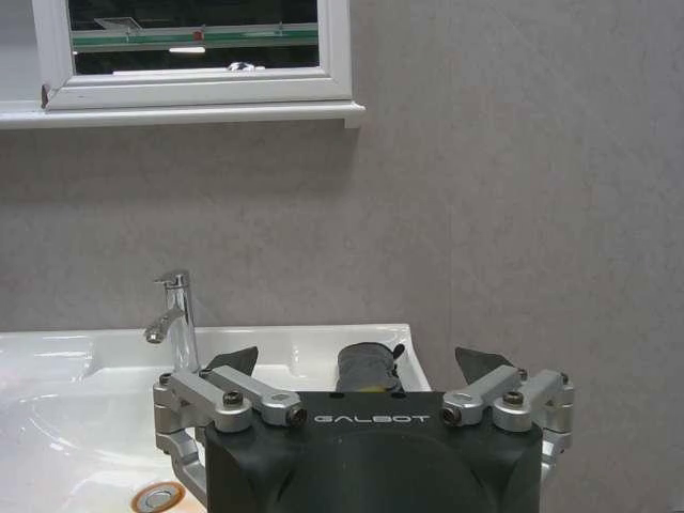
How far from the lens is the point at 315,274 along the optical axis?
0.789 meters

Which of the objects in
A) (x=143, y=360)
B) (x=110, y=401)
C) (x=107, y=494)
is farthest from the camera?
(x=143, y=360)

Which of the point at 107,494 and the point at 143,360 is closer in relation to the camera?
the point at 107,494

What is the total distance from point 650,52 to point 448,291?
554 mm

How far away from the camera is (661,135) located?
0.756 m

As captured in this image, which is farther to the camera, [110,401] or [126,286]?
[126,286]

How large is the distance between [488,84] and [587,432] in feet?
2.322

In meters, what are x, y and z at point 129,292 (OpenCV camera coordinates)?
(-0.396, 0.063, 0.793)

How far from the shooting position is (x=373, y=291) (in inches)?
31.28

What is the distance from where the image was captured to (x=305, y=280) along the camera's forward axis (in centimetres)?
79.1

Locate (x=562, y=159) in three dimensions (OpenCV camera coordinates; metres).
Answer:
(0.414, -0.183, 0.762)

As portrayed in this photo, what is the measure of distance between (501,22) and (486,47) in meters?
0.048

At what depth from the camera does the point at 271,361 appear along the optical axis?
30.41 inches

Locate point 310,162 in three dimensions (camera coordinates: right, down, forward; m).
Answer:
(-0.049, -0.176, 0.762)

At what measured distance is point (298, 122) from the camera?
75.2 centimetres

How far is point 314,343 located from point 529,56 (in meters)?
0.646

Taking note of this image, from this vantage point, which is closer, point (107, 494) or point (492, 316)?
point (107, 494)

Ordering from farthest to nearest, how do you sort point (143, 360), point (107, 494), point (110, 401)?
point (143, 360) → point (110, 401) → point (107, 494)

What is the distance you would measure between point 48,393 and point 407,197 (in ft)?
2.326

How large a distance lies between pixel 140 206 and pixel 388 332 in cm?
51.6

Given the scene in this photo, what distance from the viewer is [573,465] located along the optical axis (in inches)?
33.22

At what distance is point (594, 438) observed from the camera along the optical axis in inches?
32.90

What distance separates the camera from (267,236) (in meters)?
0.780
